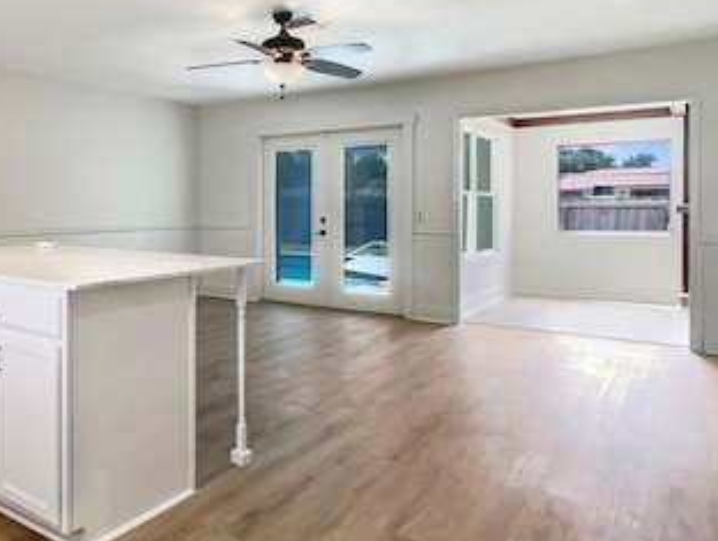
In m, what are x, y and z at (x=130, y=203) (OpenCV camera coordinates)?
(-2.75, -0.80, 7.18)

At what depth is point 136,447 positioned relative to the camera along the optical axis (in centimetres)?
238

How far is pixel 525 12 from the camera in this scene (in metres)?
4.58

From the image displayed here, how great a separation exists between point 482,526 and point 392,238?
473 cm

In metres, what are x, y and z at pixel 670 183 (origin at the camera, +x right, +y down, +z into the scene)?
(3.66, -1.12, 8.95)

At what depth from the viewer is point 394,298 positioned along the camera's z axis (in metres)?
7.28

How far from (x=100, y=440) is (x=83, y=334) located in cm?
40

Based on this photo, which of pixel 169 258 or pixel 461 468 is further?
pixel 461 468

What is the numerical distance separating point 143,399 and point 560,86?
200 inches

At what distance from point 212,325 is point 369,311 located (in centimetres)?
193

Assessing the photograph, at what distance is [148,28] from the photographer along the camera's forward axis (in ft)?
14.5

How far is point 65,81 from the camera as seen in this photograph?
6076mm

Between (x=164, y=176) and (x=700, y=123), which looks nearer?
(x=700, y=123)

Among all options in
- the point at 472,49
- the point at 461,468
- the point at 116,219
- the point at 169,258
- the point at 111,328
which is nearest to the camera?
the point at 111,328

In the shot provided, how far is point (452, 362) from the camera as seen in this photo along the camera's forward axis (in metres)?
5.29

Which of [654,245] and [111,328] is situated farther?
[654,245]

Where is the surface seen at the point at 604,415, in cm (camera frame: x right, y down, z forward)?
(133, 82, 420)

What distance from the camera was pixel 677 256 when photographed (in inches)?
352

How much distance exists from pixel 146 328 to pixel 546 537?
1.68 metres

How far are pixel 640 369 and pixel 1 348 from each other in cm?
464

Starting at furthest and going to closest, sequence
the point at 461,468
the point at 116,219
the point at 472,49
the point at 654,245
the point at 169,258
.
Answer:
the point at 654,245, the point at 116,219, the point at 472,49, the point at 461,468, the point at 169,258

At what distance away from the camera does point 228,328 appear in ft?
20.1

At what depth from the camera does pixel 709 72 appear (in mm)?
5806
